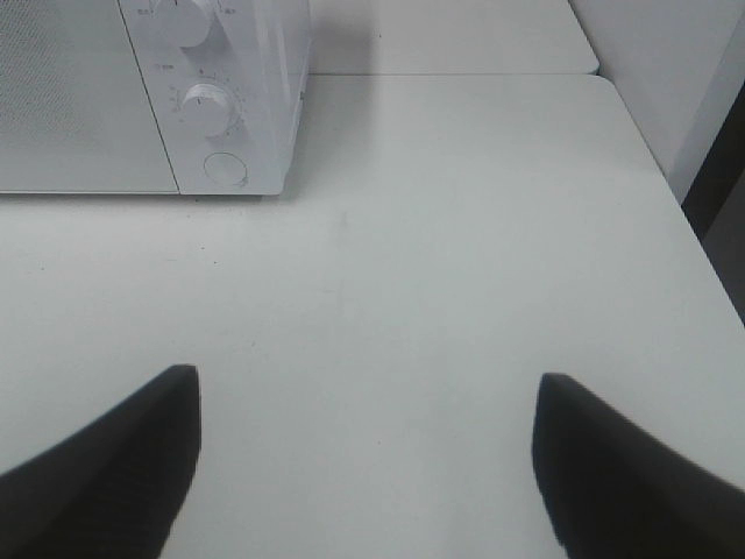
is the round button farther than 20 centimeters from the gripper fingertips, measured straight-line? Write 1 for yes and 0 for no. 1
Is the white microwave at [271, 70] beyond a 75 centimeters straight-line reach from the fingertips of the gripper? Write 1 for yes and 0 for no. 0
